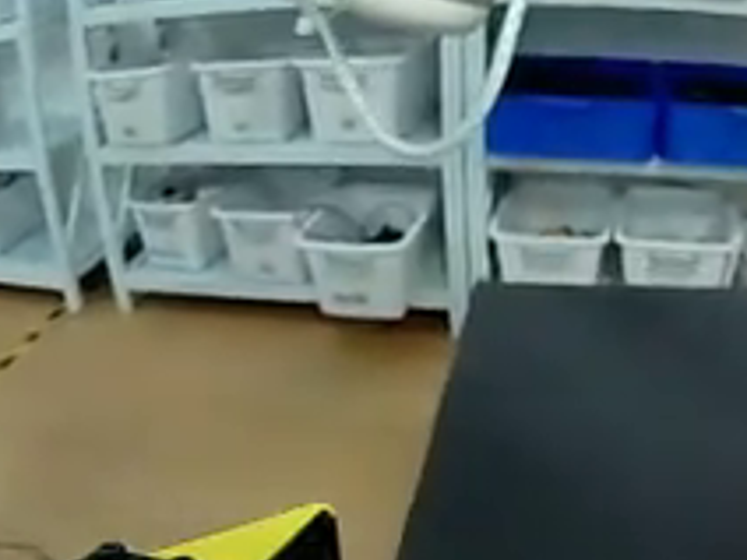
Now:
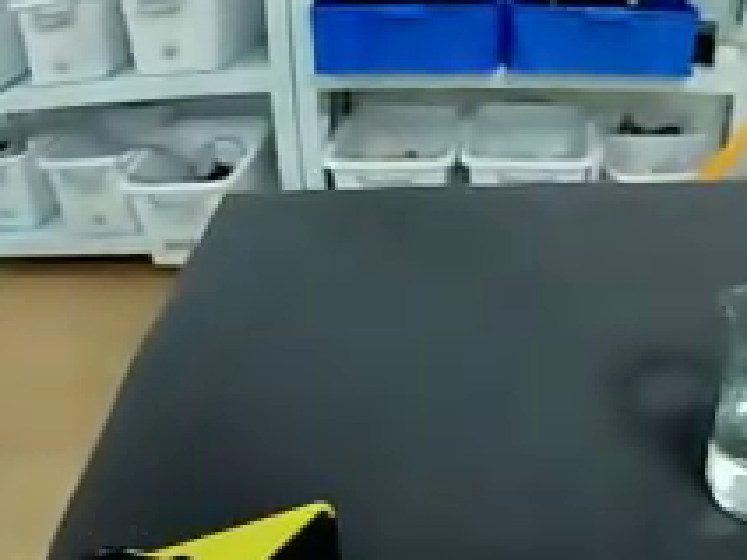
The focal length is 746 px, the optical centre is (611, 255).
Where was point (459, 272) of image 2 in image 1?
[673, 355]
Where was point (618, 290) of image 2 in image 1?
out of view
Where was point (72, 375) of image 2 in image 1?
[237, 407]
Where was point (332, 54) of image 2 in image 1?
[502, 138]
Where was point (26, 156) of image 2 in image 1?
[198, 204]
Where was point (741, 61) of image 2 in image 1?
out of view
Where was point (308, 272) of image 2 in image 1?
[561, 349]
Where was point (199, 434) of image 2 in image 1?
[506, 458]
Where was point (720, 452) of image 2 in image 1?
out of view
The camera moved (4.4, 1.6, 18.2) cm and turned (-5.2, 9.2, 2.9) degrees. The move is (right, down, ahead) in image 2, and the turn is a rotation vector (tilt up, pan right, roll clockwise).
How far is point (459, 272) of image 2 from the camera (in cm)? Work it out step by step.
Match in image 1: (673, 355)
Lens distortion: small
Corrected for the turn = (673, 355) rotated by (5.2, -9.2, -2.9) degrees = (556, 286)
Parallax in x = 556 - 459 = 97 px
Pixels from centre = 556 - 611 = -55 px
Depth = (focal length * move right - pixels from centre * move ahead) / parallax = (746 * 4.4 - (-55) * 18.2) / 97 = (3282.4 - (-1001)) / 97 = 4283.4 / 97 = 44.2 cm
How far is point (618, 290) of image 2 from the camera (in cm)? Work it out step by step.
Match in image 1: out of view, so can't triangulate
Depth ~ 42.8 cm
